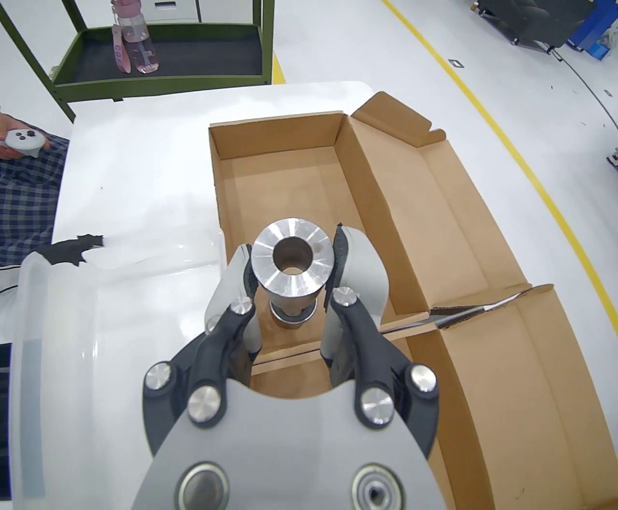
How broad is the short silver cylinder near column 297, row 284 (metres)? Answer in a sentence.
That'd be about 0.039 m.
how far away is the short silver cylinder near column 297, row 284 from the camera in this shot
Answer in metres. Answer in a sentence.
That's 0.106 m.
